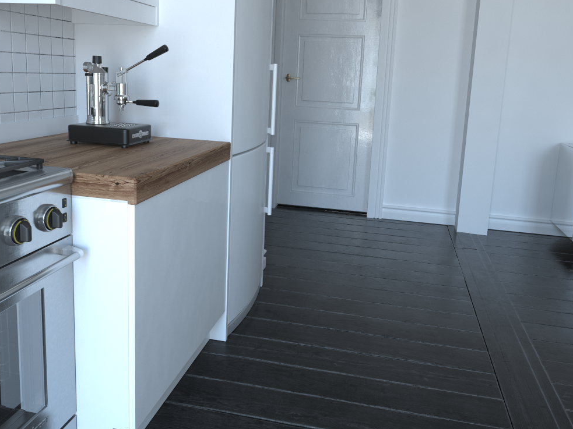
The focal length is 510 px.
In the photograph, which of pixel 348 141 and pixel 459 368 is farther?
pixel 348 141

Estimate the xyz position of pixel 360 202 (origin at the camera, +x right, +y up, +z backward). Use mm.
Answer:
(631, 102, -4384)

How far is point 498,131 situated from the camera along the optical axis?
3766 millimetres

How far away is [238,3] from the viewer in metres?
1.96

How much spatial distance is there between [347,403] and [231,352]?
1.81ft

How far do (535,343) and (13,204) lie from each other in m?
2.23

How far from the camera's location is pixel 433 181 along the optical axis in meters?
4.16

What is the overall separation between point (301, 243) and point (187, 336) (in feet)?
6.01

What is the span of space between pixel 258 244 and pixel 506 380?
49.0 inches

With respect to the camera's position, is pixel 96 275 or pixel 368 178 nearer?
pixel 96 275

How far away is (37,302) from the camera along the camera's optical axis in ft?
4.33

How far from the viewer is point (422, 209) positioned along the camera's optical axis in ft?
13.8

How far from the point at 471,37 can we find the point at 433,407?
2.91 meters

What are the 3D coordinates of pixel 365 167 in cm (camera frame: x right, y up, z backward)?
(66, 40, -430)

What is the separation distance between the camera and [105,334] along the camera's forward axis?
4.84ft

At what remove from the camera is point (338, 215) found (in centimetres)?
434

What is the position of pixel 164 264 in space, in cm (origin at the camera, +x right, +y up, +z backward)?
(-37, -15, -159)

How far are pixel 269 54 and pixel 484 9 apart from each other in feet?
6.52

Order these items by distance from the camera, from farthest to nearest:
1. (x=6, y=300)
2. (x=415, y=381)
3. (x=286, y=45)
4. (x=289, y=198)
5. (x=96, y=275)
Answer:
(x=289, y=198) > (x=286, y=45) > (x=415, y=381) > (x=96, y=275) > (x=6, y=300)

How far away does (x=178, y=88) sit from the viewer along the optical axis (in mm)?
2063

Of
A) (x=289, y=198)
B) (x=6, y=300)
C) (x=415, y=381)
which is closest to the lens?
(x=6, y=300)

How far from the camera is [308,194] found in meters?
4.47
